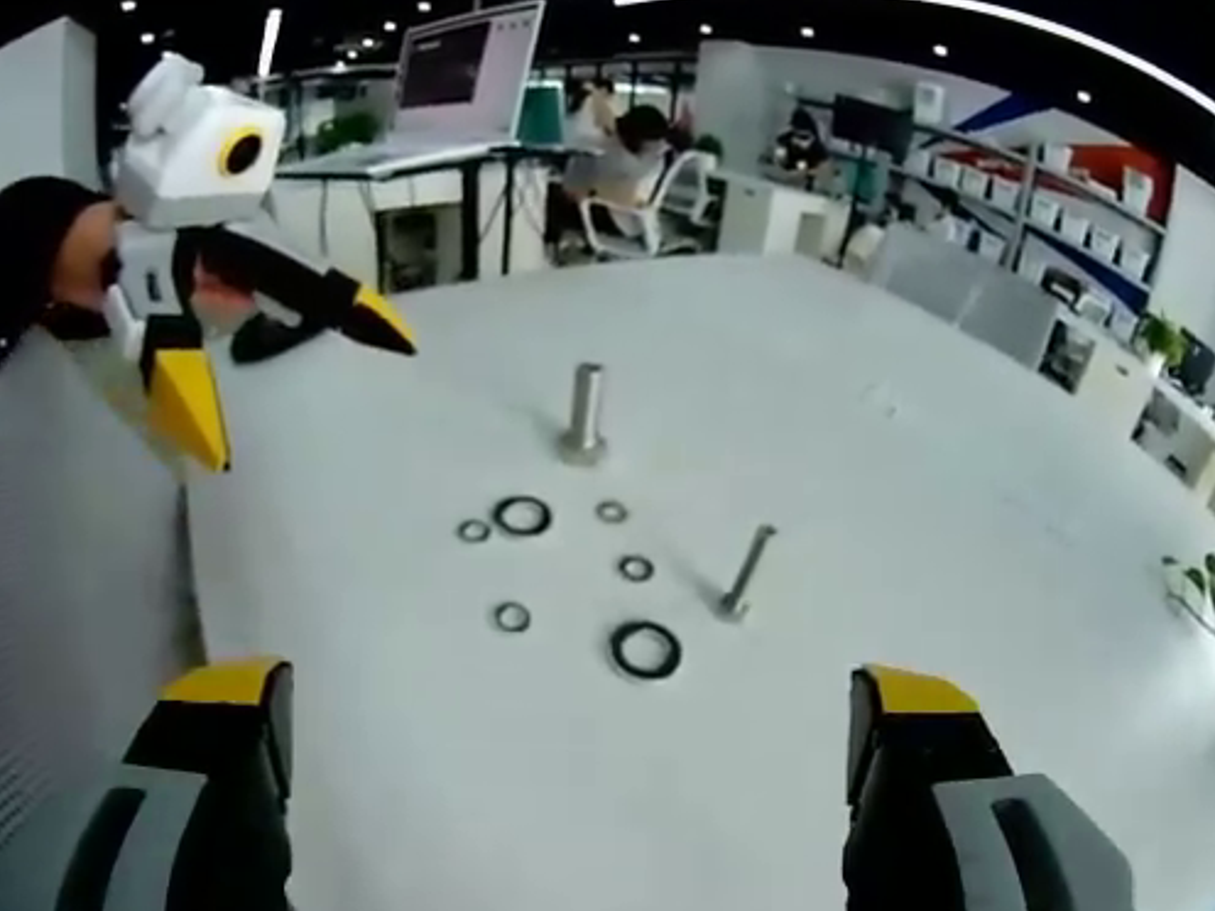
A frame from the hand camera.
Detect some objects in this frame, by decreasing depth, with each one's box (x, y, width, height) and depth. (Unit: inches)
- white office chair: [581, 152, 137, 108], 117.5 in
- white cabinet: [718, 171, 130, 89], 110.8 in
- black computer monitor: [830, 96, 84, 66], 101.3 in
- laptop: [277, 0, 269, 179], 28.5 in
- silver metal bolt: [559, 362, 46, 106], 13.3 in
- silver metal bolt: [720, 524, 57, 98], 9.6 in
- black rubber ring: [492, 602, 40, 32], 9.4 in

